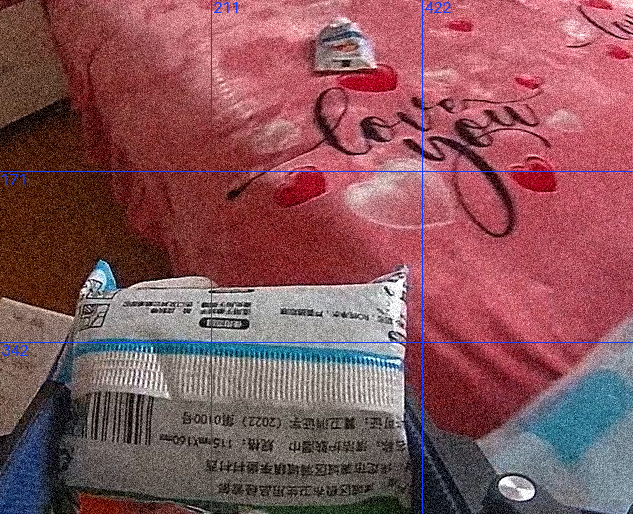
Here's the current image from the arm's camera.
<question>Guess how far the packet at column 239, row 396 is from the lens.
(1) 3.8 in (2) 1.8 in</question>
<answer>1</answer>
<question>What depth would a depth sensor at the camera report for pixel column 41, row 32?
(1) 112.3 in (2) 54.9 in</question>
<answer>2</answer>
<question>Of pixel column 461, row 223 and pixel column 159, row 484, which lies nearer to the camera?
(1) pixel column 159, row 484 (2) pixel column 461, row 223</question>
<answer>1</answer>
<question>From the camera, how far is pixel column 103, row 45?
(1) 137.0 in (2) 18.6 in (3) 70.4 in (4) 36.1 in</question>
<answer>4</answer>
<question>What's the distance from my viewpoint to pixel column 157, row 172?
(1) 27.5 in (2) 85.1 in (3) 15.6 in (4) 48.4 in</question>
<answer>1</answer>
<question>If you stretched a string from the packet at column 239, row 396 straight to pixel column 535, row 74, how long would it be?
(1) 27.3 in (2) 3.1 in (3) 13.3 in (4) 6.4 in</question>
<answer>1</answer>
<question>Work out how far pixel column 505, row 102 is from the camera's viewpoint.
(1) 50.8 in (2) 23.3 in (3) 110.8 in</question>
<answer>2</answer>
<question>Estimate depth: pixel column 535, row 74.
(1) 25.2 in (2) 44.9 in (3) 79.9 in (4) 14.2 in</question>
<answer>1</answer>
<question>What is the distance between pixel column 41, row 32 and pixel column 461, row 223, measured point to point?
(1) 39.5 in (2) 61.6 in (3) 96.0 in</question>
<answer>2</answer>
